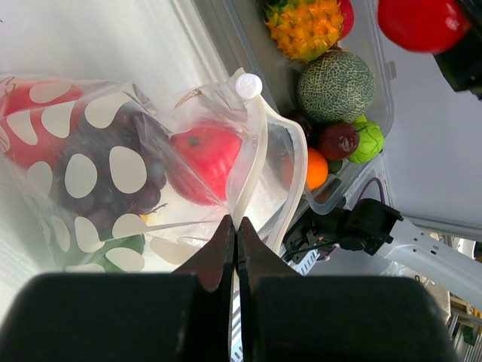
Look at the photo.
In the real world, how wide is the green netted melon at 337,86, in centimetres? Approximately 11.6 cm
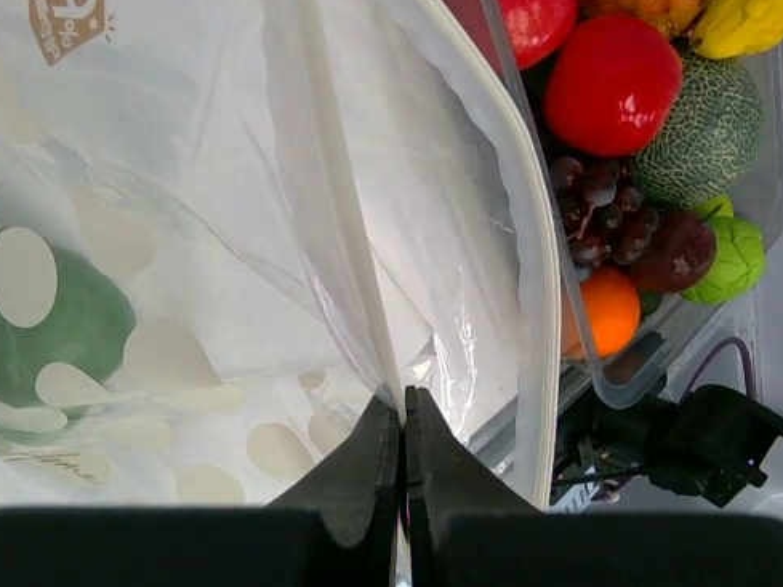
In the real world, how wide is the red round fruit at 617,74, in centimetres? Approximately 7.4 cm
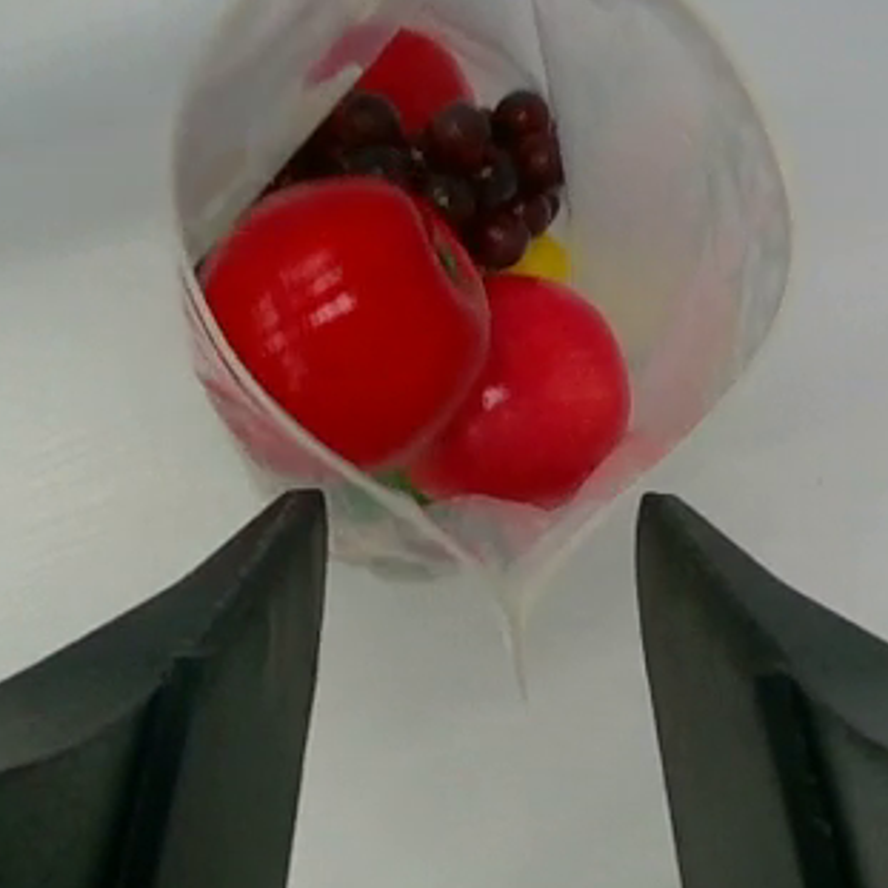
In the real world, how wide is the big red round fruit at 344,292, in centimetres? Approximately 6.6 cm
